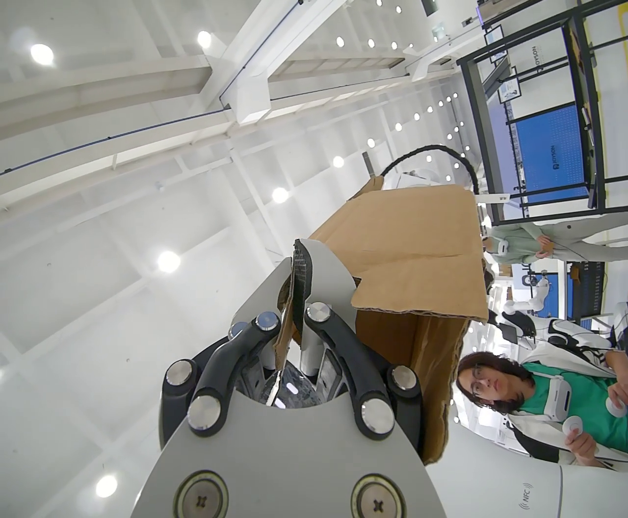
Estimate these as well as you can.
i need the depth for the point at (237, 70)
10.5 feet.
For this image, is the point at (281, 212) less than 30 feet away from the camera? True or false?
True.
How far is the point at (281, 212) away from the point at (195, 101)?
7.5 feet.
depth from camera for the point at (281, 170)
14.0 feet.
